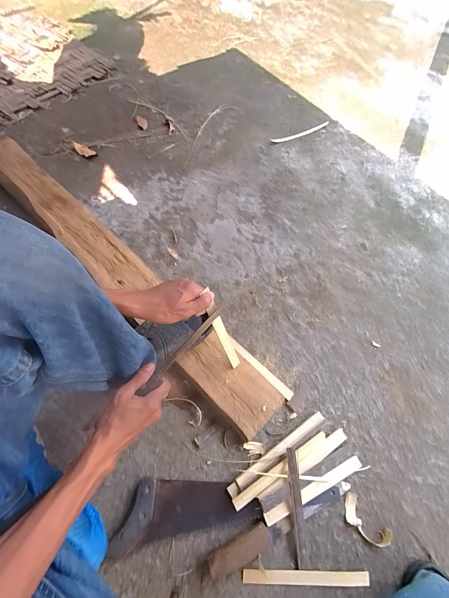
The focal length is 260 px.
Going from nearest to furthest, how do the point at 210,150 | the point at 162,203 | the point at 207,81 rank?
the point at 162,203 < the point at 210,150 < the point at 207,81

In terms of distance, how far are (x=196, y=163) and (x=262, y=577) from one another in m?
1.08

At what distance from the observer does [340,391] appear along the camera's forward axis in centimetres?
61.5

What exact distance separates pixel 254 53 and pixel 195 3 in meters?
0.50

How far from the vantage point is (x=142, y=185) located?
0.87m

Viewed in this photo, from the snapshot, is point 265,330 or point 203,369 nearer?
point 203,369

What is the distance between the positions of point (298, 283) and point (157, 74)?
120.7 centimetres

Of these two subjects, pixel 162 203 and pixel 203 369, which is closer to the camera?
pixel 203 369

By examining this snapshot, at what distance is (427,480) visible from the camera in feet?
1.77

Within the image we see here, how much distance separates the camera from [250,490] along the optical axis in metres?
0.49

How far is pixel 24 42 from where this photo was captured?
3.722 ft

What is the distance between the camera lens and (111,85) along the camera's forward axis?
1.09 metres

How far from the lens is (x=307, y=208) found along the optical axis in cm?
85.6

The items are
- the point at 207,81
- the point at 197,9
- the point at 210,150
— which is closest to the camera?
the point at 210,150

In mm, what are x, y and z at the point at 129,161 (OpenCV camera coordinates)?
(-336, -484, 912)

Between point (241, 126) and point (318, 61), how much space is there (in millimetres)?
632

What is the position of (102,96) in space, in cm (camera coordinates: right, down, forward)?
(-50.0, -83.2, 106.5)

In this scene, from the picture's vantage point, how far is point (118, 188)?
2.807 feet

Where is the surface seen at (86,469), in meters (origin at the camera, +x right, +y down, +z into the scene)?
(-0.182, 0.224, 0.340)

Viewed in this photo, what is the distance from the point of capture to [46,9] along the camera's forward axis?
4.026 feet

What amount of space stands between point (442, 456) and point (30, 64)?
6.232 ft

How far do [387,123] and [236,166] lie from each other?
0.69m

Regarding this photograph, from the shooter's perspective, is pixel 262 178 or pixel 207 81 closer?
pixel 262 178
